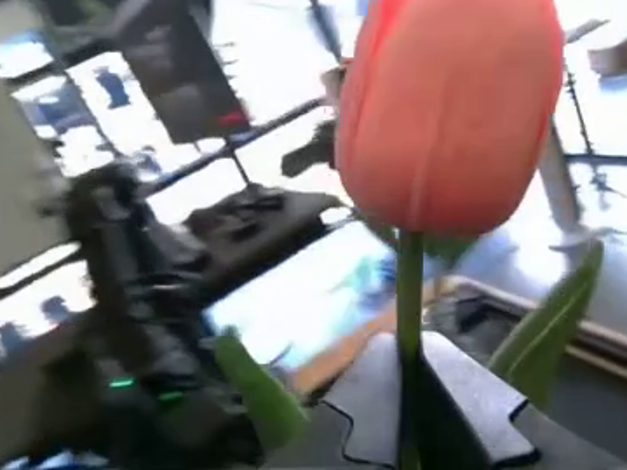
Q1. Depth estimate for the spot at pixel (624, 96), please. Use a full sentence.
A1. The z-distance from the camera to the spot at pixel (624, 96) is 4.12 m.

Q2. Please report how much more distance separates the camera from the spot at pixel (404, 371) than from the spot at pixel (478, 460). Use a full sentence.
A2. From the viewpoint, the spot at pixel (404, 371) is farther than the spot at pixel (478, 460) by approximately 0.02 m.

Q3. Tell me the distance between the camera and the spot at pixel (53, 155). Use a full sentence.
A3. The spot at pixel (53, 155) is at a depth of 3.16 m.

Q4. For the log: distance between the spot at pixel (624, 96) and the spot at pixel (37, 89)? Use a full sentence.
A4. The direct distance between the spot at pixel (624, 96) and the spot at pixel (37, 89) works out to 3.96 m.

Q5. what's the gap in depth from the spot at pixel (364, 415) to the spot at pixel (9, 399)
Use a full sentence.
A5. The distance from the camera to the spot at pixel (9, 399) exceeds that to the spot at pixel (364, 415) by 1.14 m.

